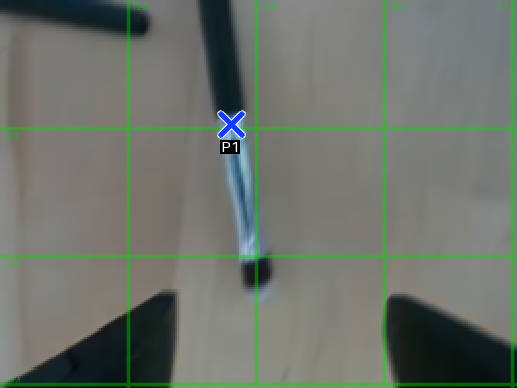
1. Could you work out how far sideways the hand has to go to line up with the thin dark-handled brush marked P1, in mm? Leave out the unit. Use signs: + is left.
+11
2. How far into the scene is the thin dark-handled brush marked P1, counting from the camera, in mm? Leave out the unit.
130
